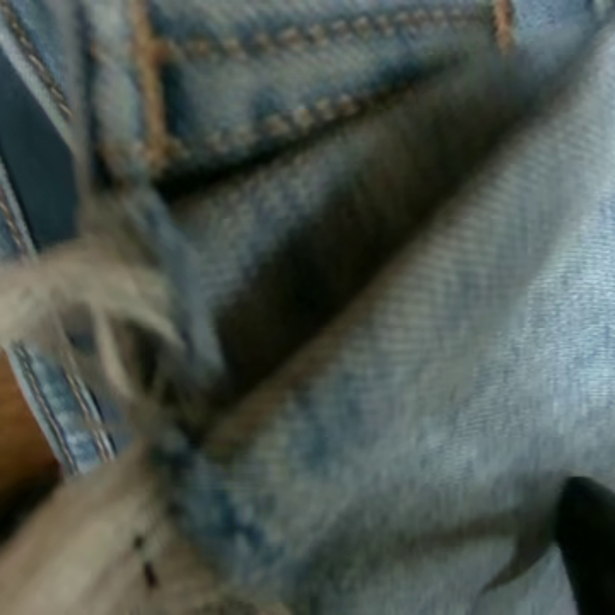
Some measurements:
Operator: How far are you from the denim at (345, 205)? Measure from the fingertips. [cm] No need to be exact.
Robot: The fingertips are 5 cm from the denim at (345, 205).
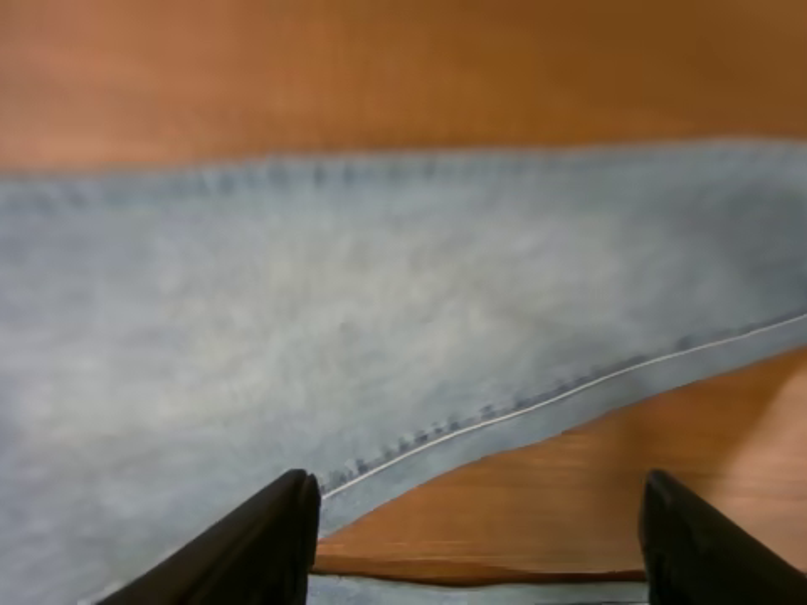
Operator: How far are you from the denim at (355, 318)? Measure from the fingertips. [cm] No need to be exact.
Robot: The fingertips are 23 cm from the denim at (355, 318).
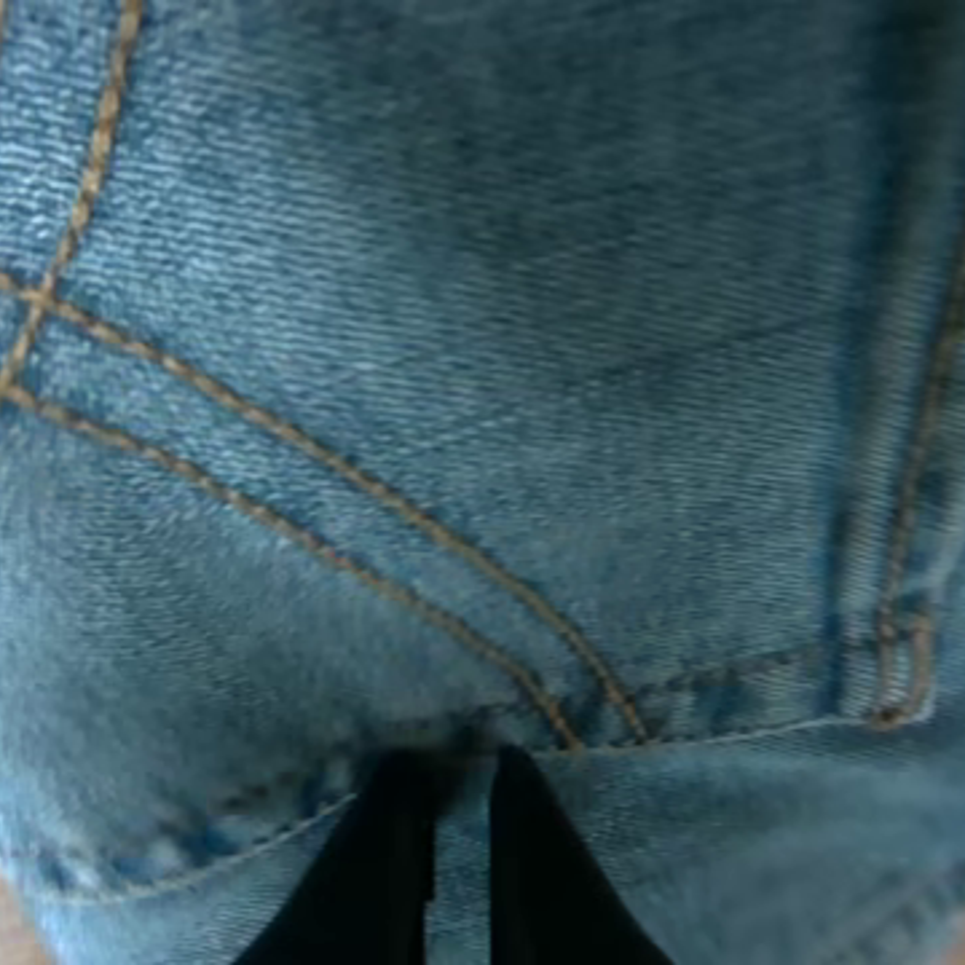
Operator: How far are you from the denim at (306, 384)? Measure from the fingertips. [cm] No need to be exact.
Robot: The fingertips are 5 cm from the denim at (306, 384).
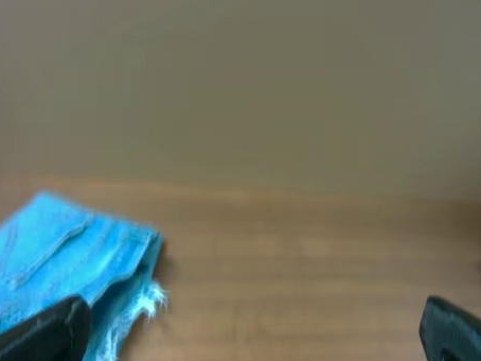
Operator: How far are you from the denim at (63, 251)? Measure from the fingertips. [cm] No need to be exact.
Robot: The fingertips are 43 cm from the denim at (63, 251).
